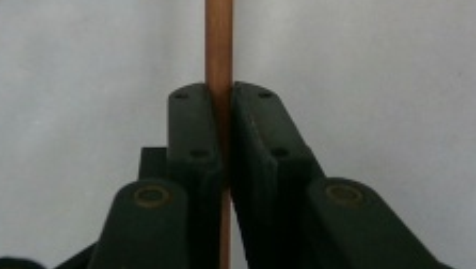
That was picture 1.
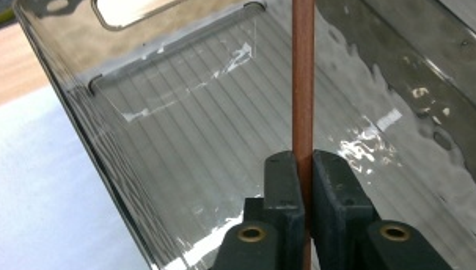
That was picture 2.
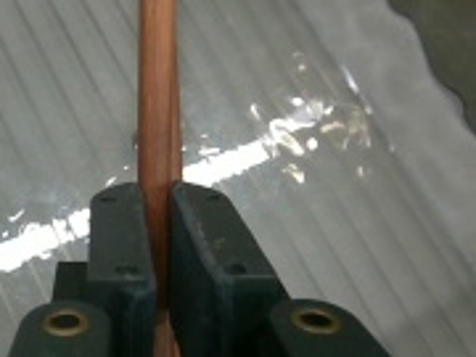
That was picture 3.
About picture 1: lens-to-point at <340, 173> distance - 5.2 inches.
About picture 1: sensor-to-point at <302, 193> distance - 2.9 inches.
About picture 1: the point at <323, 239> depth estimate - 2.6 inches.
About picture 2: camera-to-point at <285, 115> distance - 9.2 inches.
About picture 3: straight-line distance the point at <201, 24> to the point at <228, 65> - 0.7 inches.
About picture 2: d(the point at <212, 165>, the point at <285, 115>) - 2.4 inches.
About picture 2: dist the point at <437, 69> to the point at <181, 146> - 6.2 inches.
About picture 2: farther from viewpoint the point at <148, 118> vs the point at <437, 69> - The point at <148, 118>.
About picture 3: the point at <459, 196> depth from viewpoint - 7.3 inches.
